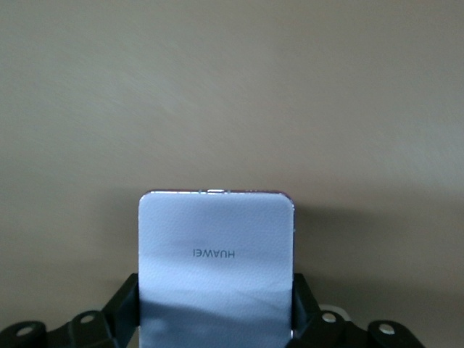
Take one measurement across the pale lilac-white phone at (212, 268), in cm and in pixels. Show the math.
Real span ~ 7.0 cm
Endpoints: (139, 268), (292, 268)
Span in pixels = 292 - 139 = 153 px
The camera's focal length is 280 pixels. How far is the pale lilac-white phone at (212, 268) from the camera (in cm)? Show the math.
Depth = focal length * real span / span in pixels = 280 * 7.0 / 153 = 12.8 cm
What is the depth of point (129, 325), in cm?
12.9
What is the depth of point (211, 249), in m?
0.126
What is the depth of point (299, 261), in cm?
19.1
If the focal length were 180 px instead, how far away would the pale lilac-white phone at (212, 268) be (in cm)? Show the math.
Depth = focal length * real span / span in pixels = 180 * 7.0 / 153 = 8.2 cm
